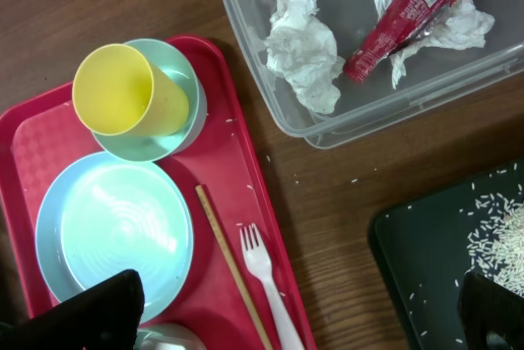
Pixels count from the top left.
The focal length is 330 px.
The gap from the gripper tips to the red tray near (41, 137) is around 0.420m.
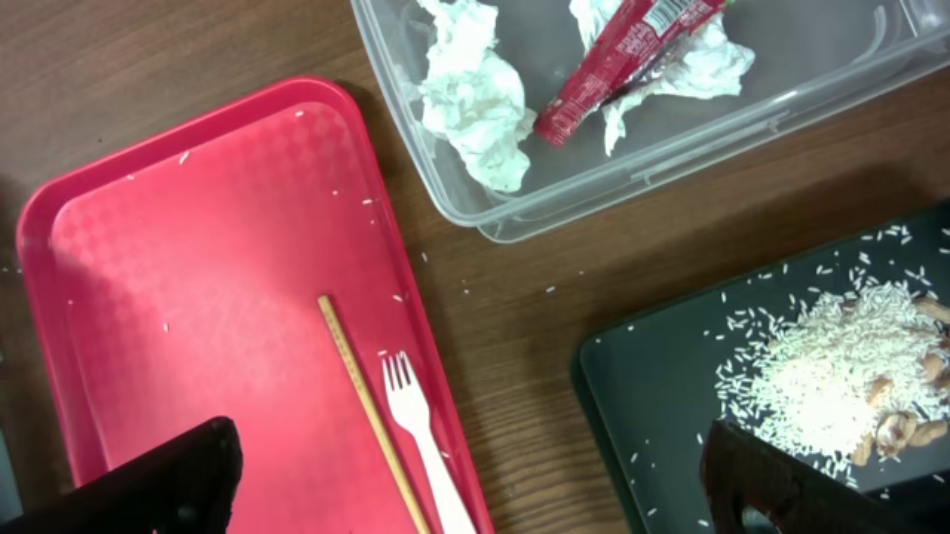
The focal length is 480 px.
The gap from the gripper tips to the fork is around 0.246m.
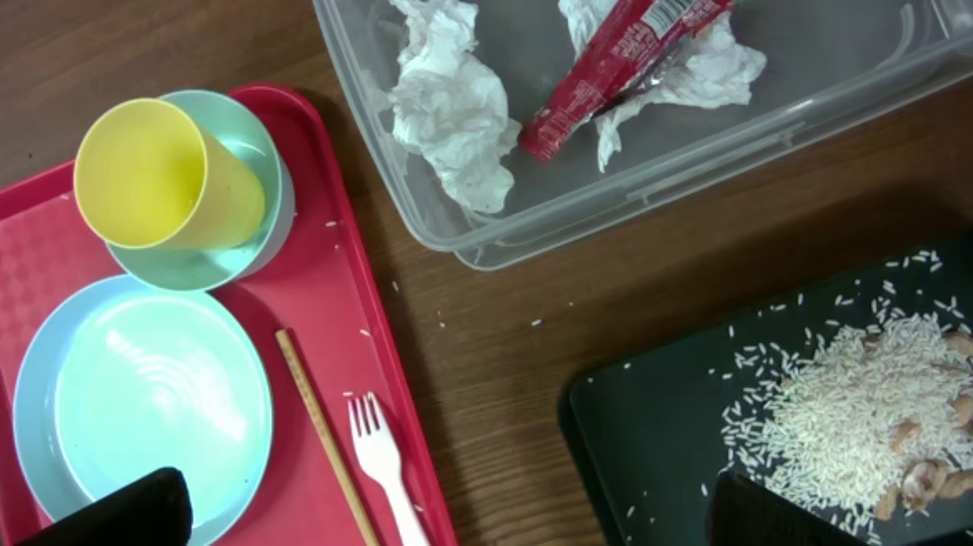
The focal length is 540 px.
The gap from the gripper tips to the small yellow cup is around 0.288m.
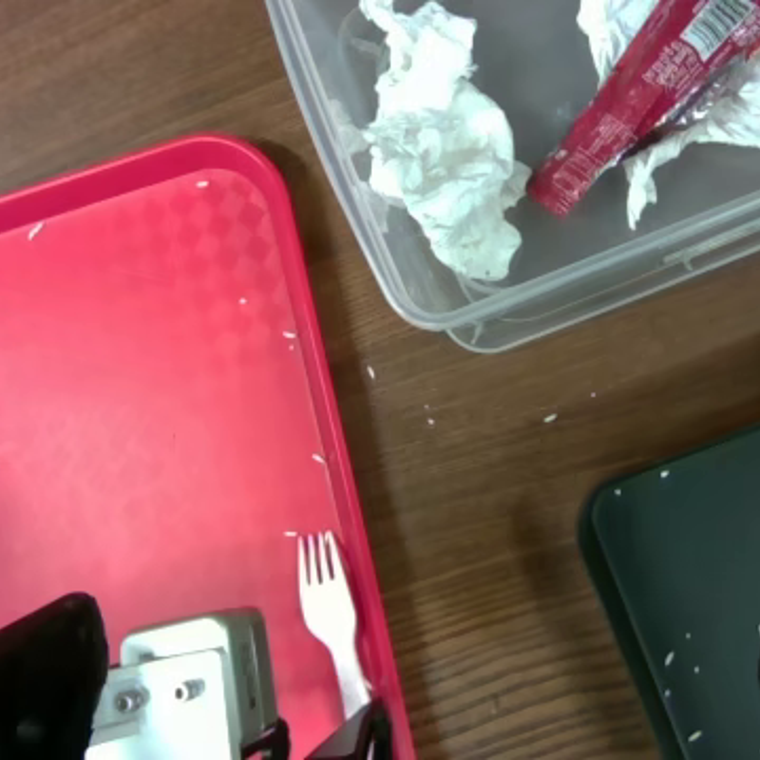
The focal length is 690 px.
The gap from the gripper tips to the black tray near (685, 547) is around 0.252m.
